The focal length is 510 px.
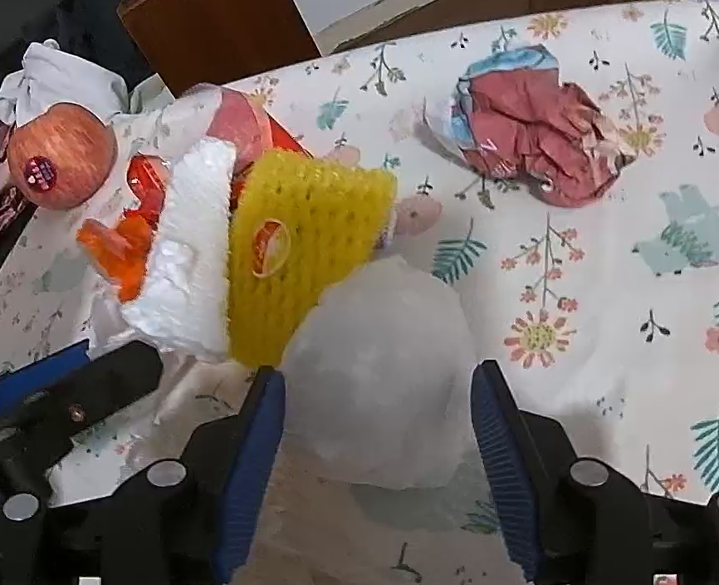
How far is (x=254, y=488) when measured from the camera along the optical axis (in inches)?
3.42

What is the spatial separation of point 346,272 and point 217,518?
0.10 meters

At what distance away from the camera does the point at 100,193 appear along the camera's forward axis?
13.29 inches

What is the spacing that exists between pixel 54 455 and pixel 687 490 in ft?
0.57

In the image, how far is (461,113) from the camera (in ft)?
0.60

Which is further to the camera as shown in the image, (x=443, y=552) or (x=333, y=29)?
(x=333, y=29)

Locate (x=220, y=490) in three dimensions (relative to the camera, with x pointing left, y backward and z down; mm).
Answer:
(23, -77, 33)

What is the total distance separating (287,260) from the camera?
16.6 cm

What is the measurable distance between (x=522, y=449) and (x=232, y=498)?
0.05m

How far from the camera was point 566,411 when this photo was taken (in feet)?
0.45

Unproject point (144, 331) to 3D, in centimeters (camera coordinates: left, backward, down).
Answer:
(6.3, -14.2, 1.2)

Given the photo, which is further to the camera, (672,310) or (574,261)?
(574,261)

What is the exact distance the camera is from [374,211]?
0.16 metres

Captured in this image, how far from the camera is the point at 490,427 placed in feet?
0.33

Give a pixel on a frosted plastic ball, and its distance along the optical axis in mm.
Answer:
[379,387], 109 mm

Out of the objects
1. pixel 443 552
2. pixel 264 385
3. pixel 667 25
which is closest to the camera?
pixel 264 385

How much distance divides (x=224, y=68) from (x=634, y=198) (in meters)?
0.51

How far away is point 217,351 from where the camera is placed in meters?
0.15
